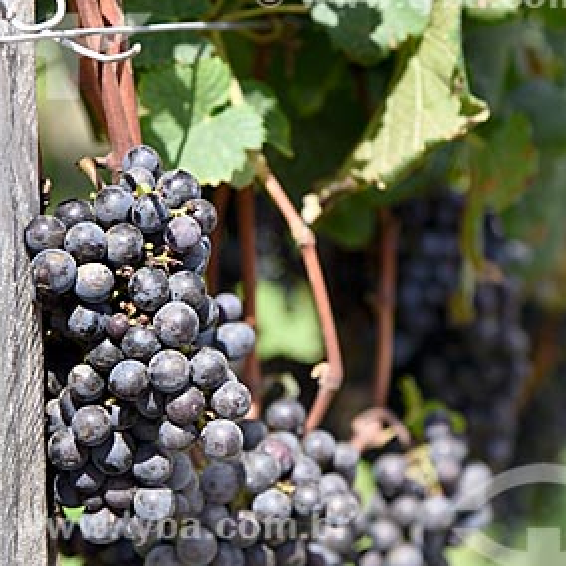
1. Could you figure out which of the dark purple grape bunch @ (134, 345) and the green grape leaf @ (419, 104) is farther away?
The green grape leaf.
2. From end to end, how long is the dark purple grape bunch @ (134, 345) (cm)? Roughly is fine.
12 centimeters.
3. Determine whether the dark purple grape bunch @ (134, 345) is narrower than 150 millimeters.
Yes.
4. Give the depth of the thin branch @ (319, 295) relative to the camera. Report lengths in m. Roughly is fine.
0.86 meters.
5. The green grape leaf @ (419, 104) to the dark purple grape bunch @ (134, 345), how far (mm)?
201 millimeters.
